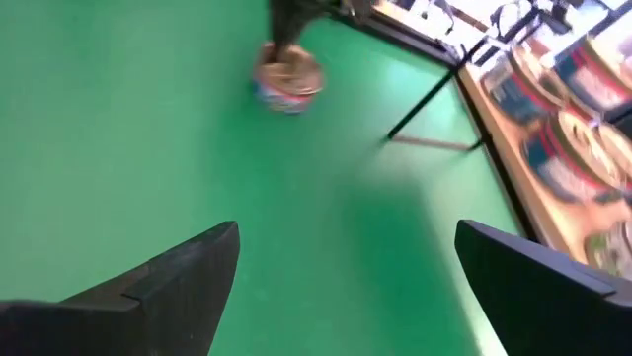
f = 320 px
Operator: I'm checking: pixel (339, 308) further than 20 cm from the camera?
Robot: yes
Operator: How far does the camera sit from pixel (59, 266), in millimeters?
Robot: 223 mm
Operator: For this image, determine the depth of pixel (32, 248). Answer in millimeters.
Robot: 221 mm
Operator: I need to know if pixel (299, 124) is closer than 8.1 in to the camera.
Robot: no
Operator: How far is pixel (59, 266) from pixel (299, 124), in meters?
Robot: 0.277 m
